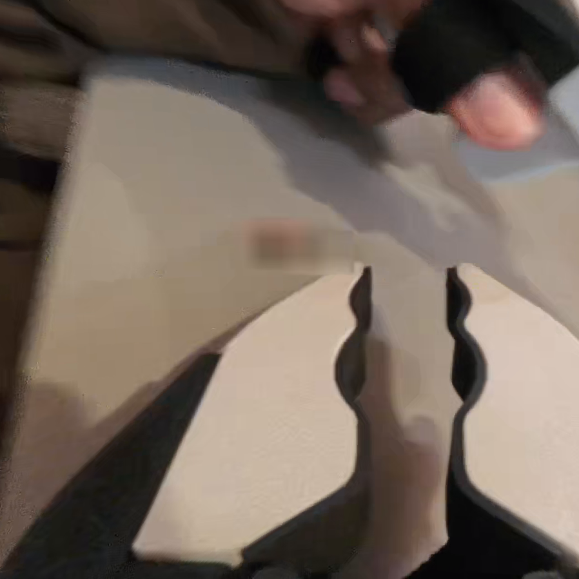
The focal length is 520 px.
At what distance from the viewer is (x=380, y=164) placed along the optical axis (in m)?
0.215

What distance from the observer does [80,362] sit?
6.07 inches

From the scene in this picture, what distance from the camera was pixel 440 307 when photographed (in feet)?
0.622

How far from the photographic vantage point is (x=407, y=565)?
0.476ft

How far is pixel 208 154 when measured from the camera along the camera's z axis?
19.5 cm

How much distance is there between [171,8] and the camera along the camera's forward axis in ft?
0.589

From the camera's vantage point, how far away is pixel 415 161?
0.726 ft

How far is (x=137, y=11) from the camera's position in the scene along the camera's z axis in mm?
182
